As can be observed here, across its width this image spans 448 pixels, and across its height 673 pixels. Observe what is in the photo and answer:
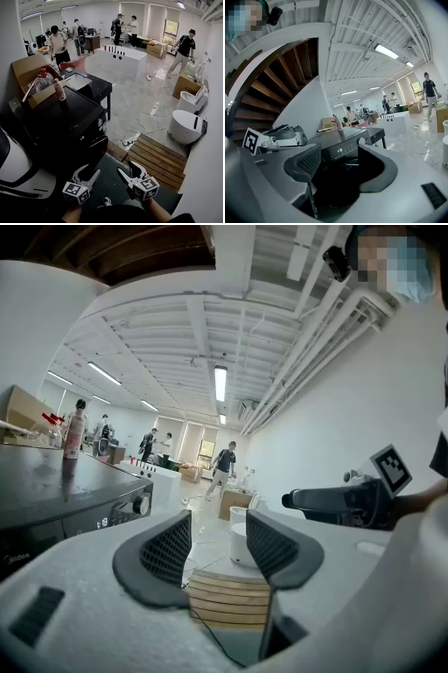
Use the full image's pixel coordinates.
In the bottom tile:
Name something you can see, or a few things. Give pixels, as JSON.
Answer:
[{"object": "wooden platform", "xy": [226, 597]}]

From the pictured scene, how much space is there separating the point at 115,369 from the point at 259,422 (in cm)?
447.0

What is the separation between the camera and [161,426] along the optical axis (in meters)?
4.50

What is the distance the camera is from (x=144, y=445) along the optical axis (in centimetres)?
428.0

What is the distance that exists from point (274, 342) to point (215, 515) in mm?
3295

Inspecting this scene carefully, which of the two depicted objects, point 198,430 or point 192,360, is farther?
point 198,430

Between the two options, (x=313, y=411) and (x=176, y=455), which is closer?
(x=313, y=411)

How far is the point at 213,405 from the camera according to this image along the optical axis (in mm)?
3767

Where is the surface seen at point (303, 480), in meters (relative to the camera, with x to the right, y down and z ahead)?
(0.971, 0.389, 1.452)

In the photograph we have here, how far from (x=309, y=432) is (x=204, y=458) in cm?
366.4

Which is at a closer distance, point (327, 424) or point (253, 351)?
point (327, 424)

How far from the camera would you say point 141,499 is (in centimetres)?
39.8

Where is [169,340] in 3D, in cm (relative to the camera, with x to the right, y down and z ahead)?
(-89.9, -180.4, 172.4)

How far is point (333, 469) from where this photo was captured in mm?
1016

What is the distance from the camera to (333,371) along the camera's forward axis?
3.739 ft

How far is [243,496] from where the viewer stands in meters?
2.70

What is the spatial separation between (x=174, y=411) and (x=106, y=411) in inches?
114.84

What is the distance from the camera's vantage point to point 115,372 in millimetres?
2893
